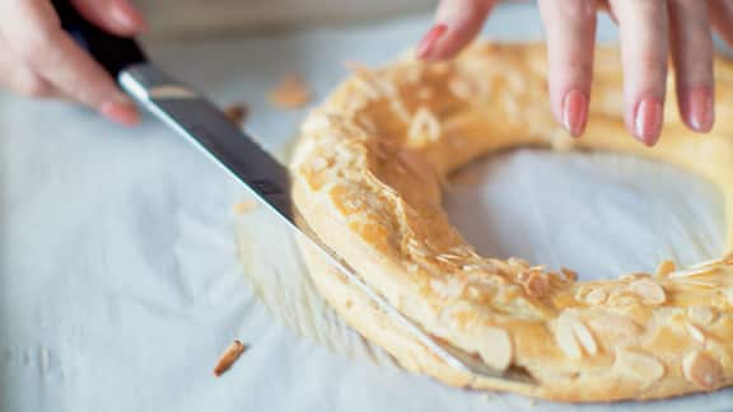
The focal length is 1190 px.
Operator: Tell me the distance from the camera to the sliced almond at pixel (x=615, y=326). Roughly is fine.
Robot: 36cm.
